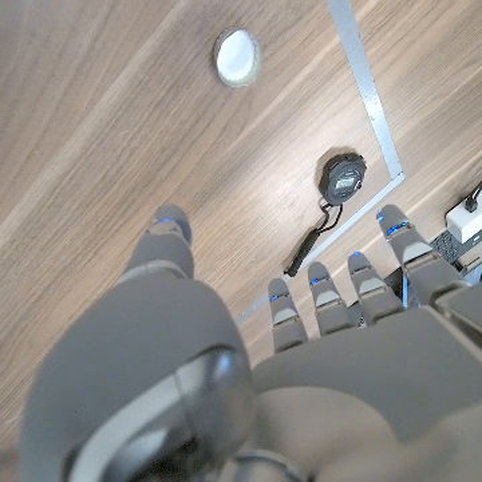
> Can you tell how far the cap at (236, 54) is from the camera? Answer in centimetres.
I'd estimate 24.7 centimetres.
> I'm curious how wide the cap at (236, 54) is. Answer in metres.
About 0.038 metres.
